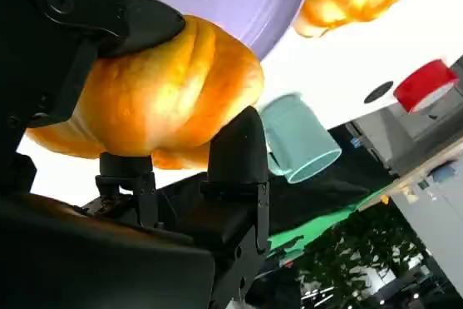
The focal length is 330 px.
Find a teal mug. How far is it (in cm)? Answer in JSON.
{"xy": [302, 147], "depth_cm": 39.5}
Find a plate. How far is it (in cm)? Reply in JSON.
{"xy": [254, 3], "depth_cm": 24.3}
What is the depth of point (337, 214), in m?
1.037
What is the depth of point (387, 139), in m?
1.953
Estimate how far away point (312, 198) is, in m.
0.950
